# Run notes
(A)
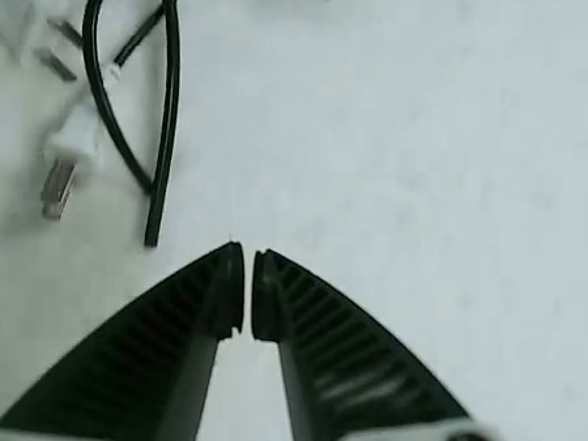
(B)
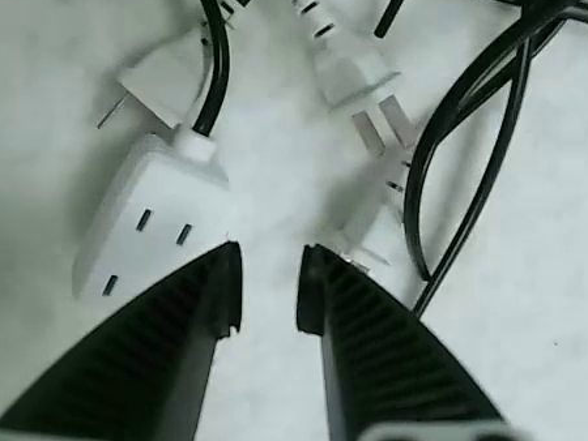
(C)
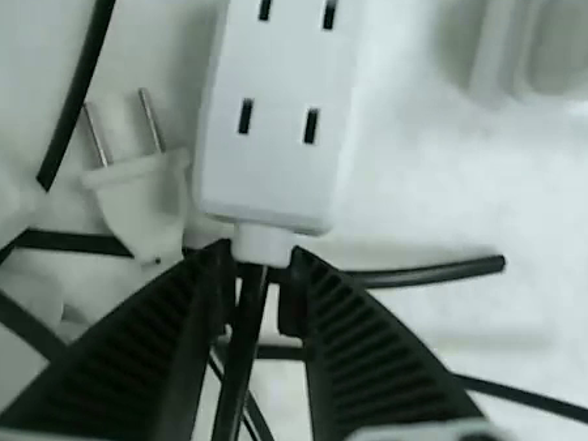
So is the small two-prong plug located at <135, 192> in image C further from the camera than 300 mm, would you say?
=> No.
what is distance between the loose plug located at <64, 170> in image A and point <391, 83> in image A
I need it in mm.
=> Approximately 121 mm.
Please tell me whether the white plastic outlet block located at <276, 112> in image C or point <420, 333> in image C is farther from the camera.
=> Point <420, 333> in image C.
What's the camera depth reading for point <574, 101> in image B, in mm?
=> Approximately 174 mm.
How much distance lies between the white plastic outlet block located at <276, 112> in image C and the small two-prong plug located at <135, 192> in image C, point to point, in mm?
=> Approximately 41 mm.
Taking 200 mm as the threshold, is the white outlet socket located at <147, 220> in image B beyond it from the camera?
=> No.
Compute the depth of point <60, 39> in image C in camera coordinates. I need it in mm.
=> Approximately 133 mm.
